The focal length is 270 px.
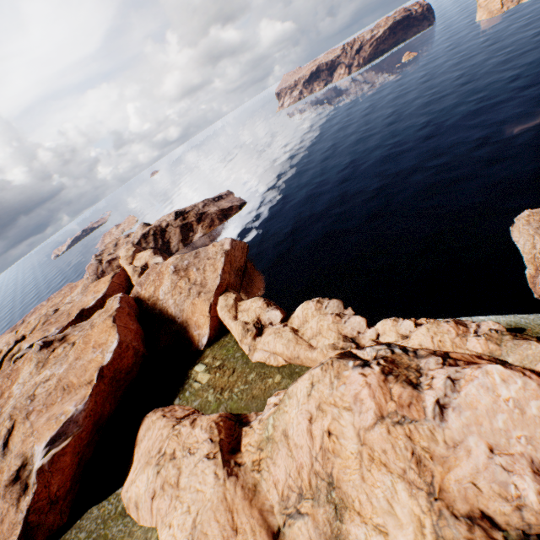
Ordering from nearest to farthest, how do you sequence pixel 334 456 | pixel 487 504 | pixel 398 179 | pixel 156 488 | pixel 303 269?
pixel 487 504, pixel 334 456, pixel 156 488, pixel 303 269, pixel 398 179

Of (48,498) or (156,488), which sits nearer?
(156,488)

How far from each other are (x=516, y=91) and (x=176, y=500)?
8862 centimetres

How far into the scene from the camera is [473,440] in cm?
1614

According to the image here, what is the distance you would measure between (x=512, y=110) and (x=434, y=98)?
28.5 metres

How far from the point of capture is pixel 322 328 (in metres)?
32.7

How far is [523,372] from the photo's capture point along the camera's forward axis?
1716cm

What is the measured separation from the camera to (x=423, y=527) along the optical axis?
47.5ft

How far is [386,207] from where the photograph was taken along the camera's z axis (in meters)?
49.3

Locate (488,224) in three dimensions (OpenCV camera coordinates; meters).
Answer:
(28.96, -5.99, 35.84)

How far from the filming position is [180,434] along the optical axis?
84.9 ft

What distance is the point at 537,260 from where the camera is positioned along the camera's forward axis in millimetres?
27859

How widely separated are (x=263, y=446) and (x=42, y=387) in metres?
35.9

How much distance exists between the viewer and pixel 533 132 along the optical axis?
44844 mm

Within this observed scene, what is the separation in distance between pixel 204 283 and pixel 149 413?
23.4 meters

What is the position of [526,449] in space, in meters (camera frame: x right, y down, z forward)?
(14.93, 10.42, 15.69)

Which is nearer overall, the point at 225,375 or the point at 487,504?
the point at 487,504

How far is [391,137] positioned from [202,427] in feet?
252

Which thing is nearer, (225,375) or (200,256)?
(225,375)

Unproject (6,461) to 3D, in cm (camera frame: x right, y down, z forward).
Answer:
(-3065, 2232, 3139)

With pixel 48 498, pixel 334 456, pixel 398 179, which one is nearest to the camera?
pixel 334 456

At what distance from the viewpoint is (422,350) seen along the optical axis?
21594 millimetres

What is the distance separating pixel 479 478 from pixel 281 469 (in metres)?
12.4
